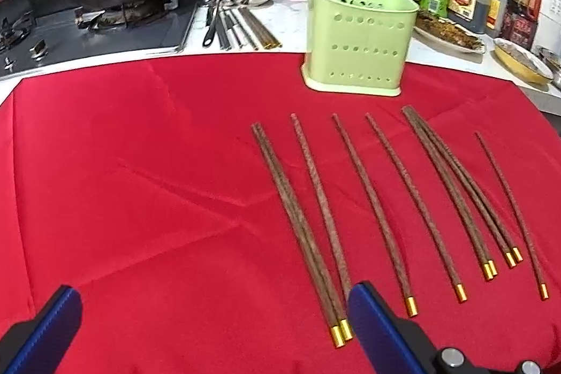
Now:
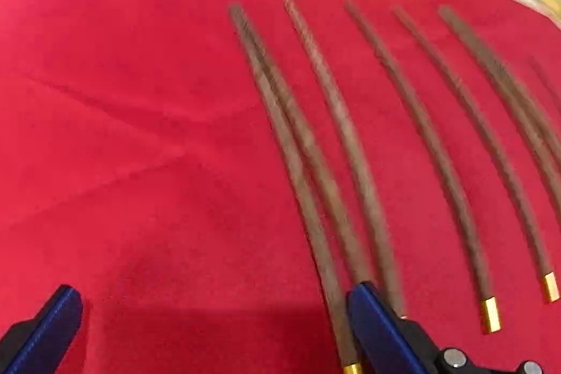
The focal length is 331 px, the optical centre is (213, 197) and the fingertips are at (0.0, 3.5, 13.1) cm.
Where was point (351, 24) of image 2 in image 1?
[336, 134]
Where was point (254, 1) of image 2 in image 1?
[268, 111]
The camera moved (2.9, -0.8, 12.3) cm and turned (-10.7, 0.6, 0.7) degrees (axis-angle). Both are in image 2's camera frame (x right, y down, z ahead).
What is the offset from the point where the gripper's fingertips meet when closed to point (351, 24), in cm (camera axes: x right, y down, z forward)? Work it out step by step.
In image 1: (336, 134)
Lens distortion: too large to triangulate
Depth ≈ 20.6 cm
Right of the camera ≈ 10.2 cm
Down from the camera ≈ -12.9 cm
Offset = (right, down, depth) - fingertips = (10.2, -12.9, 20.6) - (0.0, 3.5, 13.1) = (10.2, -16.4, 7.5) cm
Would closing now pinch that exact spot? no
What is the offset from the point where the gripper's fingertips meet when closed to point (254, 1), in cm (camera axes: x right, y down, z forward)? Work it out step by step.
In image 1: (268, 111)
Lens distortion: too large to triangulate
Depth ≈ 22.6 cm
Right of the camera ≈ 3.2 cm
Down from the camera ≈ -15.5 cm
Offset = (right, down, depth) - fingertips = (3.2, -15.5, 22.6) - (0.0, 3.5, 13.1) = (3.2, -19.0, 9.5) cm
Would closing now pinch that exact spot? no
